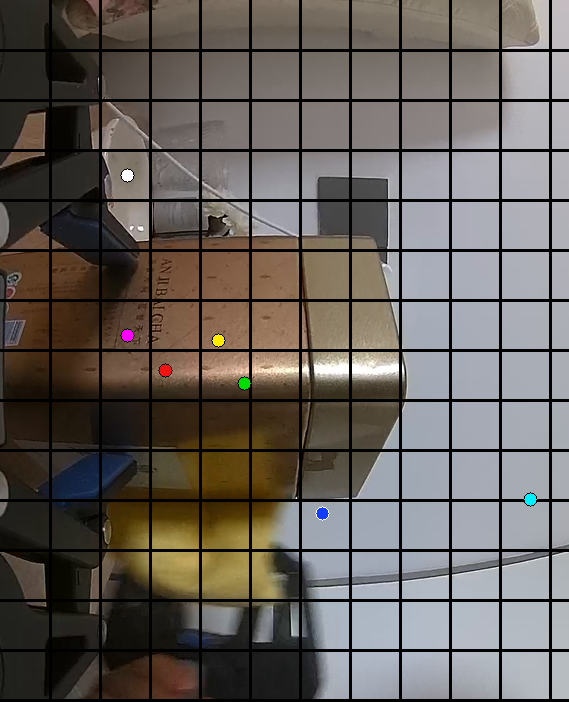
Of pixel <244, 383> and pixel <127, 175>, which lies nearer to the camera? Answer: pixel <244, 383>
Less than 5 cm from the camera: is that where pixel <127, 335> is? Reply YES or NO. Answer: NO
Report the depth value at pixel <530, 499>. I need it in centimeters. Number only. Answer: 68.3
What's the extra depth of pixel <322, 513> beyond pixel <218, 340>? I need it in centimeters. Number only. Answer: 54.6
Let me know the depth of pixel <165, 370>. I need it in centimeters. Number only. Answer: 11.6
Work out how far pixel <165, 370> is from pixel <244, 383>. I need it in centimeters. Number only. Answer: 2.1
